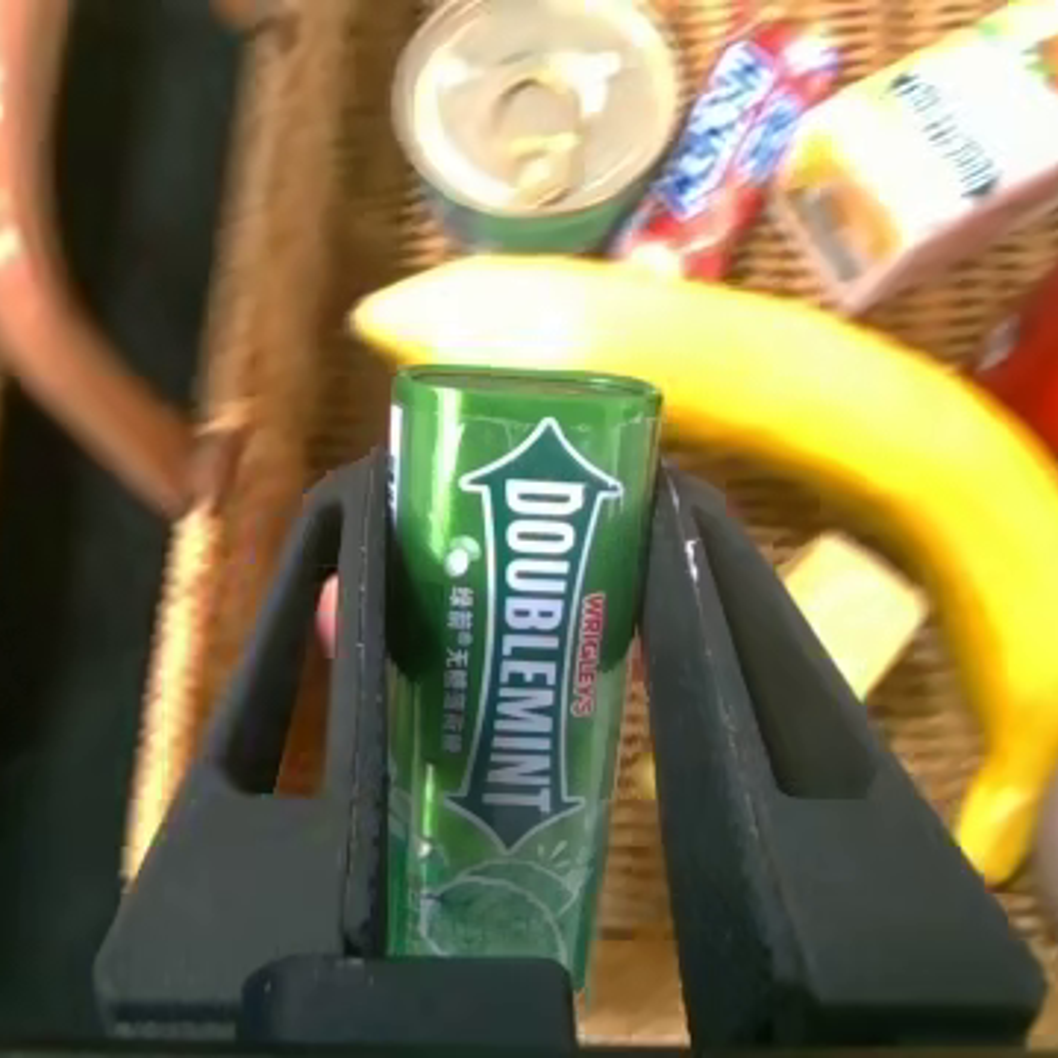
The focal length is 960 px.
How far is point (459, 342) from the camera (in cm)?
20.7
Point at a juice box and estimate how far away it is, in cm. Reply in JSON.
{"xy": [974, 119], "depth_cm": 21.1}
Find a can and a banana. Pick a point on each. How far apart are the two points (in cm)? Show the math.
Can: pixel (530, 107), depth ~ 22.7 cm
Banana: pixel (886, 442), depth ~ 19.6 cm
Difference across the image ~ 10.9 cm
Depth difference = 22.7 - 19.6 = 3.1 cm
Straight-line distance = sqrt(difference across the image**2 + depth difference**2) = sqrt(10.9**2 + 3.1**2) = 11.3 cm
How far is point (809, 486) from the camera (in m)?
0.21
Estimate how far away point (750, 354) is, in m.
0.20
